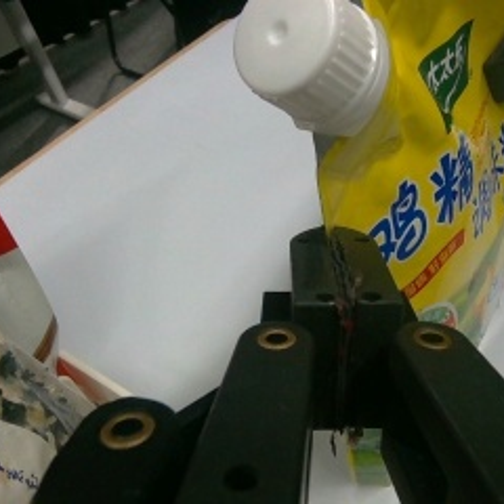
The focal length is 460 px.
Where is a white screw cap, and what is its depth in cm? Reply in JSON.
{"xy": [313, 64], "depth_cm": 8.4}
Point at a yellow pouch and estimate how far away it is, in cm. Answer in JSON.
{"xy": [439, 200], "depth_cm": 13.3}
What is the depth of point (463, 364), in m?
0.069
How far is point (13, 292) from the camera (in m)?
0.167
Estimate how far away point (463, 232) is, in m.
0.159
